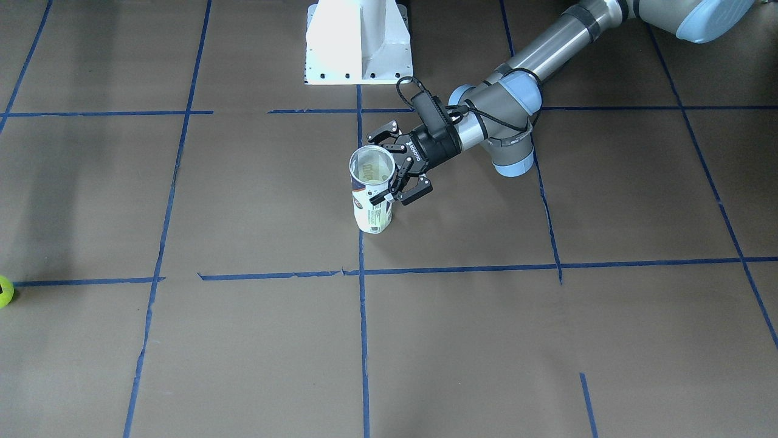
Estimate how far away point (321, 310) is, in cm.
80.3
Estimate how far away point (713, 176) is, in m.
0.967
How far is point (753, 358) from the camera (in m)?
0.800
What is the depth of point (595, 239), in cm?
88.4
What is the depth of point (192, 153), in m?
0.926
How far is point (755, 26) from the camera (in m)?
1.186
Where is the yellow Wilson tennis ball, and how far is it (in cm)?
(368, 170), 76.5 cm
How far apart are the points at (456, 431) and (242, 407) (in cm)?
37.2
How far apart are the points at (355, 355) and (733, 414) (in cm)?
68.8
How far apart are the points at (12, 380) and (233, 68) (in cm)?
76.5
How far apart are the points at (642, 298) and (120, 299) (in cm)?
101.5
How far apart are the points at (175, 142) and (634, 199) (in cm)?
102.8
